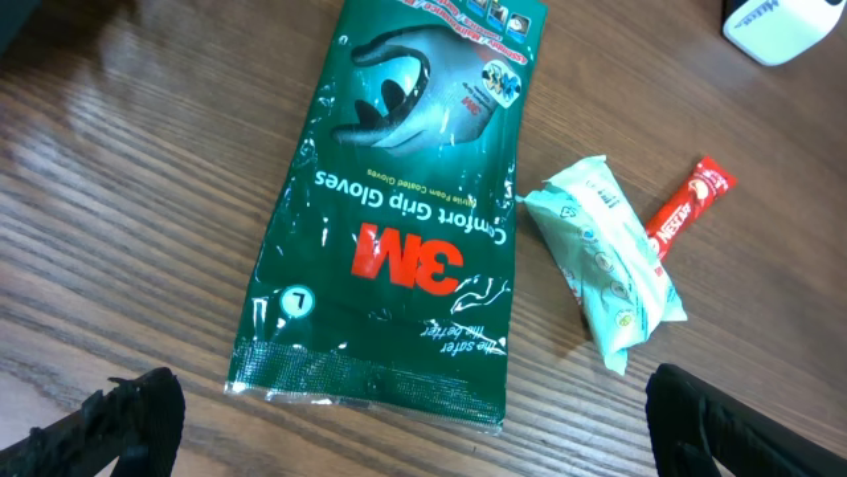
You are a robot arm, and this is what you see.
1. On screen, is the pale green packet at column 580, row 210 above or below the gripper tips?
above
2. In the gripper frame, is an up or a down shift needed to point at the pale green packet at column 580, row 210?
down
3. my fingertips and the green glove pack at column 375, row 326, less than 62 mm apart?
no
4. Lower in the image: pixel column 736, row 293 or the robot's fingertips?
the robot's fingertips
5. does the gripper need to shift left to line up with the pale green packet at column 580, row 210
no
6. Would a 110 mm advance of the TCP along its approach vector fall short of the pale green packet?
yes
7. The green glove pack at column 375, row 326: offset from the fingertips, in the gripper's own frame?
left 24 mm, down 61 mm and forward 102 mm
